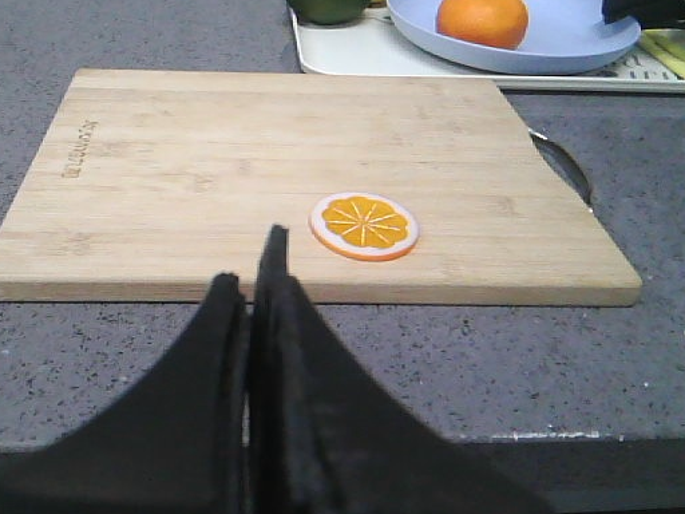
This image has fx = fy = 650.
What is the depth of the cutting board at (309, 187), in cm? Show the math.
True size ≈ 32.5 cm
Edge pixels: (22, 185), (573, 189)
Size in pixels = √((573 - 22)² + (189 - 185)²) = 551 px
Depth = focal length × true size / size in pixels = 650 × 32.5 / 551 = 38.3 cm
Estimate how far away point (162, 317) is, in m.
0.319
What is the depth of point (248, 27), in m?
0.648
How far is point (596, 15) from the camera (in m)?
0.637
